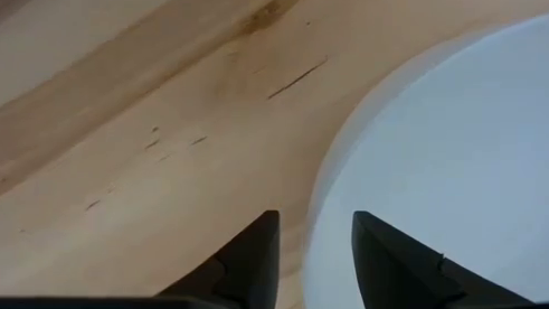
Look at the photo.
(1) Pixel 301,10 and pixel 238,213: which one is nearer to the camera?
Solution: pixel 301,10
(2) distance from camera to pixel 205,144? A rough figure will do.
Solution: 6 inches
(3) How far from the camera would you say pixel 199,147 is? A rough figure will do.
Solution: 6 inches
(4) What's the depth of pixel 501,111 in this frame? A rough figure will do.
Solution: 6 inches
(5) For this image, determine the depth of pixel 29,156. A rough figure will do.
Solution: 6 inches
